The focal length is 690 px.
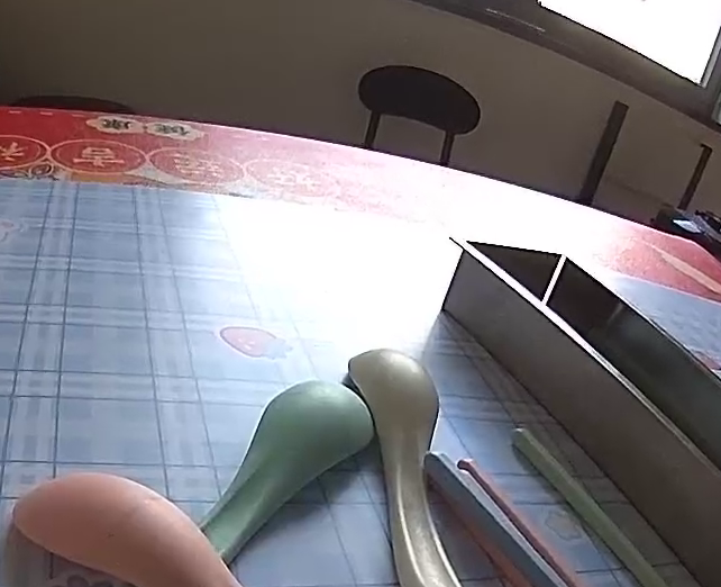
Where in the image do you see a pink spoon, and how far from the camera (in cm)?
(166, 560), 15.1 cm

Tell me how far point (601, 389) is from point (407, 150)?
121.4 cm

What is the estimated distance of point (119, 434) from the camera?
21.4cm

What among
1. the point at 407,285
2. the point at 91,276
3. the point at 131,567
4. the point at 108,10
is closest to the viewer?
the point at 131,567

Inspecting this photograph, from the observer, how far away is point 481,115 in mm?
1507

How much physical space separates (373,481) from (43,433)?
0.11 m

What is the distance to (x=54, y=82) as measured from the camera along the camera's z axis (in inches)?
46.41

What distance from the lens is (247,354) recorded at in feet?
0.92

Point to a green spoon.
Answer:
(291, 448)

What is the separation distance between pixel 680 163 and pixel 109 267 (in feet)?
5.76

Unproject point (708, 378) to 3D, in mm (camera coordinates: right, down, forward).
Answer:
(180, 33, 325)

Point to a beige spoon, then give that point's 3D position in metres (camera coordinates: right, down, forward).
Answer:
(407,458), at (0.016, 0.056, 0.233)

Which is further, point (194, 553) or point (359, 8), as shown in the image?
point (359, 8)

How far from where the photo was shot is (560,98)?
154.7 cm

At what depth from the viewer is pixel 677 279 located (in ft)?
2.18

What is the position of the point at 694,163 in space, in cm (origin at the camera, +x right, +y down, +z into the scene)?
(91.5, -40.5, 174.2)

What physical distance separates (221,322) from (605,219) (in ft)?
1.96

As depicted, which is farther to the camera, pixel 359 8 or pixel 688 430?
pixel 359 8

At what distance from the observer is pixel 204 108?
4.286 feet

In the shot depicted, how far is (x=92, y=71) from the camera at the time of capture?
1.20 m
